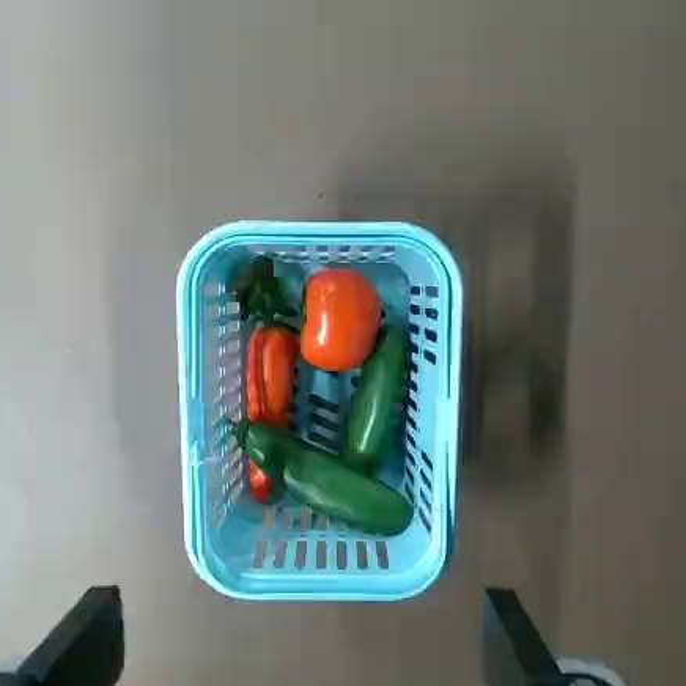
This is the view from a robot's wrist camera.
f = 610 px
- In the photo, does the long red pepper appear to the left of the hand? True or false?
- true
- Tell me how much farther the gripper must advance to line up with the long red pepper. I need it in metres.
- 0.390 m
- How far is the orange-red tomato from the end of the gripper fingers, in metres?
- 0.360 m
